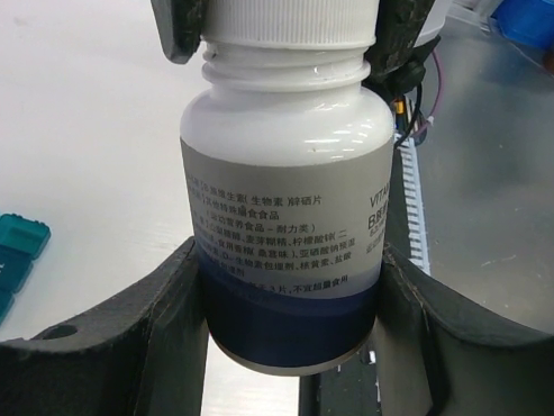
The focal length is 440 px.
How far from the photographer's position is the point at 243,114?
87 millimetres

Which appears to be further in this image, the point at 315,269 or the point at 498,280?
the point at 498,280

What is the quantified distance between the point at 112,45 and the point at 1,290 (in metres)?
0.288

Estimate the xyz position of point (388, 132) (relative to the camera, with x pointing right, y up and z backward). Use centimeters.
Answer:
(2.4, 1.6, -9.3)

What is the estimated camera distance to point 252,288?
3.99 inches

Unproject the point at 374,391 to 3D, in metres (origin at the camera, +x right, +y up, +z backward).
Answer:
(0.090, -0.169, -0.406)

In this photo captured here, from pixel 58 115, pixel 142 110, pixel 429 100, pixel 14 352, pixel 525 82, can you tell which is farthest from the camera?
pixel 525 82

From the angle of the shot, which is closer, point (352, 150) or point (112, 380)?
point (112, 380)

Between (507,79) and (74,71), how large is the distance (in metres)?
0.626

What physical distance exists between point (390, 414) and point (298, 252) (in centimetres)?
5.0

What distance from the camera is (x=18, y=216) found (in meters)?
0.367

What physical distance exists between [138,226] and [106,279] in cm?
5.5

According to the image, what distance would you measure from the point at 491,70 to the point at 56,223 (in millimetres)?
653

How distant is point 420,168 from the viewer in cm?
54.4

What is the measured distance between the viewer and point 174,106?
0.483 metres

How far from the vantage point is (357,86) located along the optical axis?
0.300ft

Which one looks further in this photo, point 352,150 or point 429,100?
point 429,100

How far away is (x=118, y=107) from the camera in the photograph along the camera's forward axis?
18.21 inches

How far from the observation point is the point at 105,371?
0.064 meters

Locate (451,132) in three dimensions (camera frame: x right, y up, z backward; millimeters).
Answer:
(239, 104, -589)

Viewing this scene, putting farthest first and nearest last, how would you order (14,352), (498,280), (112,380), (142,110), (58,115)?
(498,280) > (142,110) > (58,115) > (112,380) > (14,352)

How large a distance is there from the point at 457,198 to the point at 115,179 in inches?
15.58

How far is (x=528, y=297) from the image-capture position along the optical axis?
50.1cm
